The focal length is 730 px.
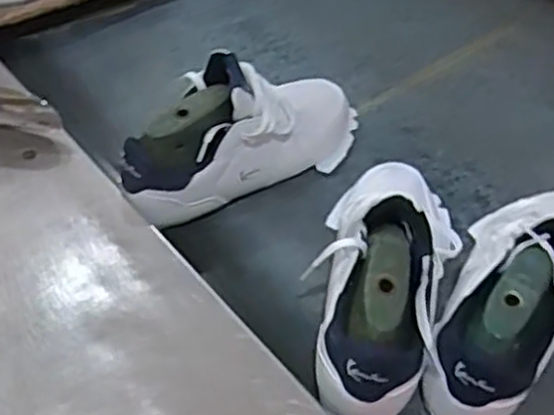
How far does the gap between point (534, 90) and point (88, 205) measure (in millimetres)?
561

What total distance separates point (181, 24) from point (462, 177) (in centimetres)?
38.5

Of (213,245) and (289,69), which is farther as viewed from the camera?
(289,69)

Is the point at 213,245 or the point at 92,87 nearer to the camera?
the point at 213,245

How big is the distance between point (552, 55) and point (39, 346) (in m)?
0.740

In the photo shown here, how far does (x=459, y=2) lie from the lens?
1.021 metres

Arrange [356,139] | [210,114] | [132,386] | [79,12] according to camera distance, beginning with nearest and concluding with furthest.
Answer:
[132,386], [210,114], [356,139], [79,12]

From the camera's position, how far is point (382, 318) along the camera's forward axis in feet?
1.745

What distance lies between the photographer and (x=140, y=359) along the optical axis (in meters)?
0.565

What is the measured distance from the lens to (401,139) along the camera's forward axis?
2.688 ft

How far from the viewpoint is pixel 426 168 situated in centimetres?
79.1

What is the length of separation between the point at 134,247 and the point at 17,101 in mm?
202

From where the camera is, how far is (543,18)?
1.014 meters

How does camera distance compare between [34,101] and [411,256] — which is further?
[34,101]

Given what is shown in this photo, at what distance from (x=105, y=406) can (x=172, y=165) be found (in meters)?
0.225

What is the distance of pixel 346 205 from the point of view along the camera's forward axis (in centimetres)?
72.3

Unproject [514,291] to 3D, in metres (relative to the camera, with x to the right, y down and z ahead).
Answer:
(0.176, 0.062, 0.551)

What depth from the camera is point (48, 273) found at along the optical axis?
23.87 inches

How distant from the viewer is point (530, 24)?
1002 millimetres

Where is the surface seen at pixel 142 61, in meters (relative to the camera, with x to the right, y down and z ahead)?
(-0.156, -0.170, 0.843)

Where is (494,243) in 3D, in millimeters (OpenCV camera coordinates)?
(186, 31, 634)

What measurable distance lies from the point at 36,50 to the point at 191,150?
311mm

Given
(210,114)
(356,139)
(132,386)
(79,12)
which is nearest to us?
(132,386)
